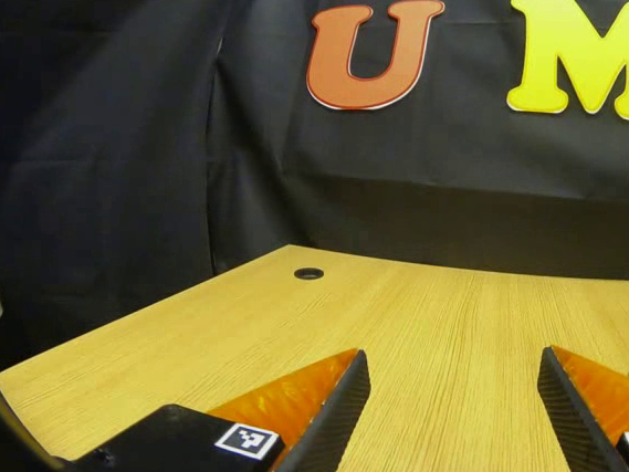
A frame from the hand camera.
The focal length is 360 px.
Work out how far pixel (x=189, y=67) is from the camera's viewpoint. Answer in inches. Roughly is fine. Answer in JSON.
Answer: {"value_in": 26}
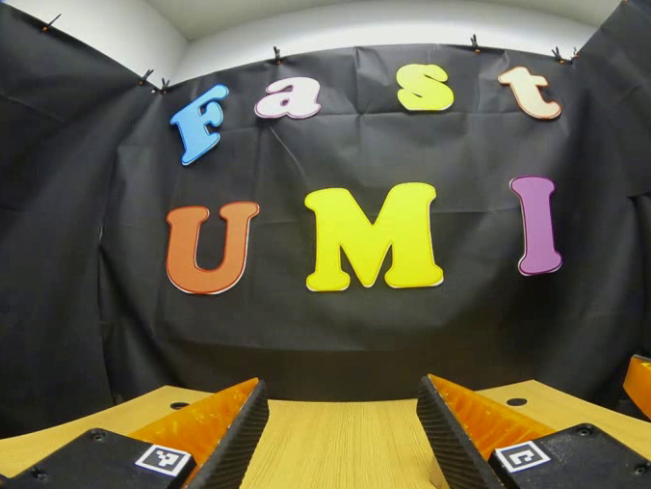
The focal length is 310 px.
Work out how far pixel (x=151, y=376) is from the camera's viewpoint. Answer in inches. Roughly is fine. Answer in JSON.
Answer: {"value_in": 23}
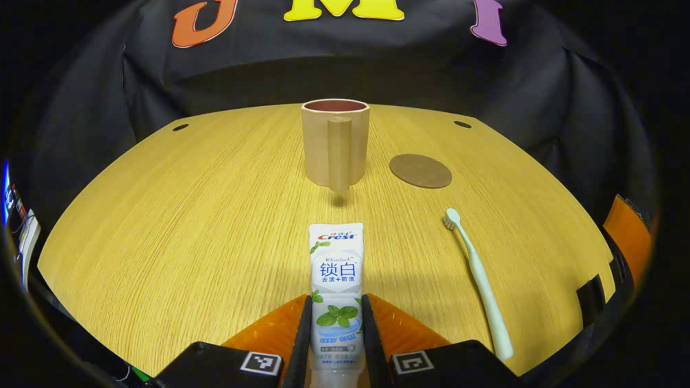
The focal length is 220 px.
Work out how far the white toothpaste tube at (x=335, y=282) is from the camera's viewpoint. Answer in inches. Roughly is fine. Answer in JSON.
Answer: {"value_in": 5}
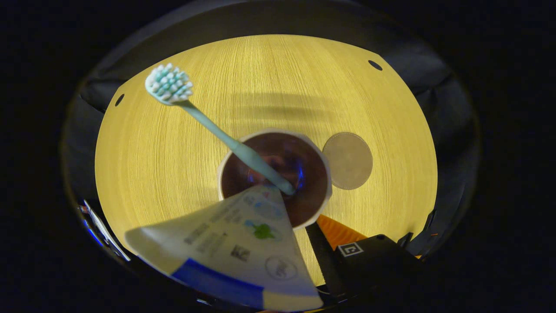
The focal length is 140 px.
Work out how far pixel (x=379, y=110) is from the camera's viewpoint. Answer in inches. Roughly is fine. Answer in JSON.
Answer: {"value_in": 11}
